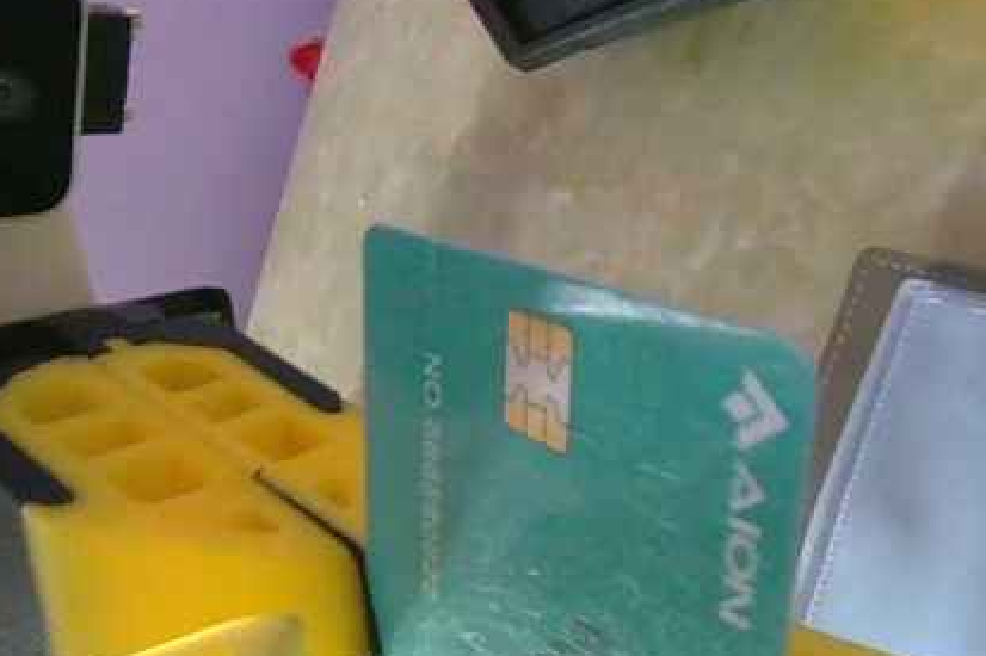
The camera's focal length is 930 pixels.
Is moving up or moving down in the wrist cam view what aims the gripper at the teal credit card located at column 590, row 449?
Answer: up
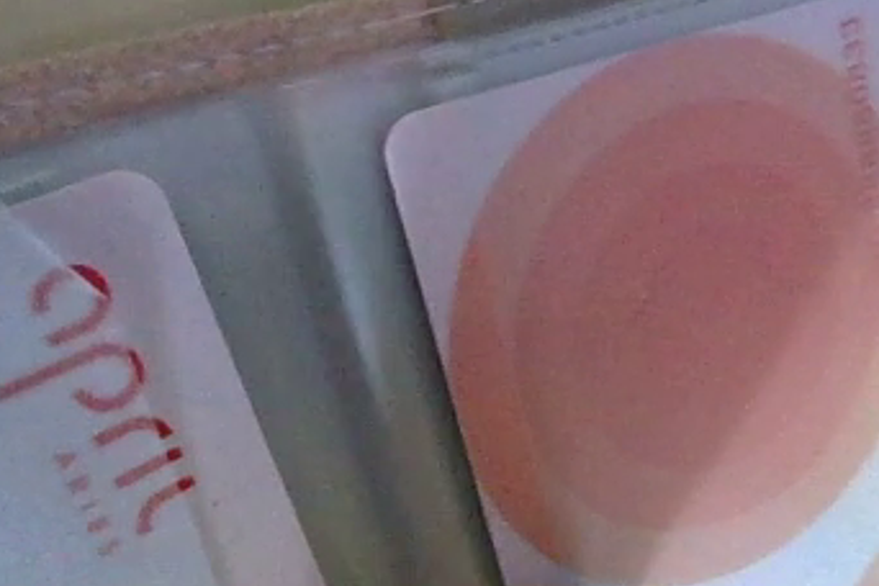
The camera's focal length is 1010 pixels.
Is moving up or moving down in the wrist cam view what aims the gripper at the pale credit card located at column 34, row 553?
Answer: up
